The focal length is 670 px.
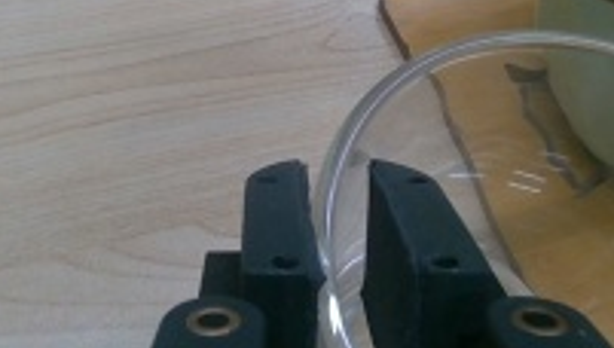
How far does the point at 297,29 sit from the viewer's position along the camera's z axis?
21.4 centimetres

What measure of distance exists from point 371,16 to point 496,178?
0.228 feet

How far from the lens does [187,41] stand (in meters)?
0.205

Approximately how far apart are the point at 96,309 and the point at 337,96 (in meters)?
0.094

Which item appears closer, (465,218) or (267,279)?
(267,279)

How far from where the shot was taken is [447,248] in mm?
83

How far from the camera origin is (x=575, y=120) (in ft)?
0.608

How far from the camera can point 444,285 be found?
0.078 meters

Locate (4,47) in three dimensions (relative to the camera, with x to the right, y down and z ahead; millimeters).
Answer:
(-92, -38, 195)

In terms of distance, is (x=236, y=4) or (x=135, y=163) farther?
(x=236, y=4)

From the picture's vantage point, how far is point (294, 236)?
86 mm

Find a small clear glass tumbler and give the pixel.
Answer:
[600, 273]

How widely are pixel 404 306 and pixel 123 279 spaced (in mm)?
99

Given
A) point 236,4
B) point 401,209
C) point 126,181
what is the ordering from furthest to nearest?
point 236,4
point 126,181
point 401,209

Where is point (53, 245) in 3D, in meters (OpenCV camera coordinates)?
(-0.065, 0.018, 0.165)

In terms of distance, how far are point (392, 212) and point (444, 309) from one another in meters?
0.018

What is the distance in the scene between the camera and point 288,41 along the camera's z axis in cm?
21.1

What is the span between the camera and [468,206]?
187 mm
